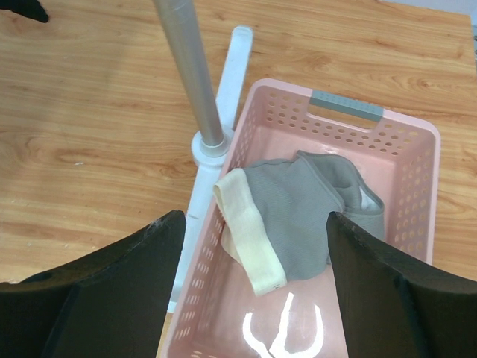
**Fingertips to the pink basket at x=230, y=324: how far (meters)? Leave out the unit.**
0.233

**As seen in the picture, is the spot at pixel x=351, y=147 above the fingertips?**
yes

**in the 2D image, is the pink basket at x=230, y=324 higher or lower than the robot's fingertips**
lower

